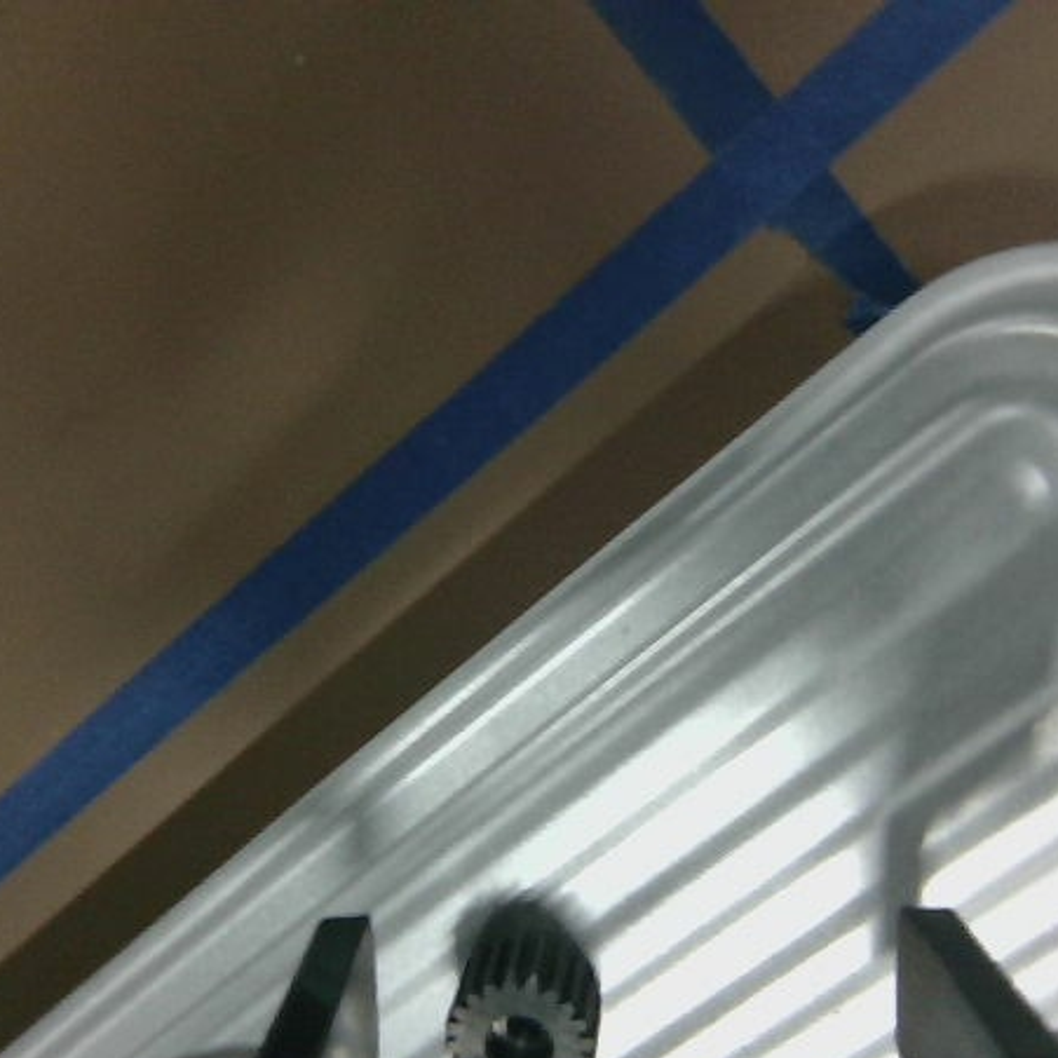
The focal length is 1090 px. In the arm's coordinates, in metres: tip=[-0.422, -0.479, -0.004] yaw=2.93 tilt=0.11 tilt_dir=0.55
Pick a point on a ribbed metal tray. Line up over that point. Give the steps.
Ribbed metal tray: at (951, 643)
Where the gripper would land: (631, 954)
Offset right in the image ≈ 0.043 m
Offset up in the image ≈ 0.048 m
Image right, in the arm's axes = (cos(yaw), sin(yaw)) = (cos(2.93), sin(2.93)) = (-0.978, 0.210)
Image up, in the arm's axes = (-sin(yaw), cos(yaw)) = (-0.210, -0.978)
Move = offset right × image right + offset up × image up = 0.043 × (-0.978, 0.210) + 0.048 × (-0.210, -0.978) = (-0.052, -0.038) m
Goal = tip + move = (-0.422, -0.479) + (-0.052, -0.038) = (-0.474, -0.517) m
Distance to move = √((-0.052)² + (-0.038)²) = 0.064 m
Already lined up (within 0.02 m)? 0.064 ≥ 0.02, so no
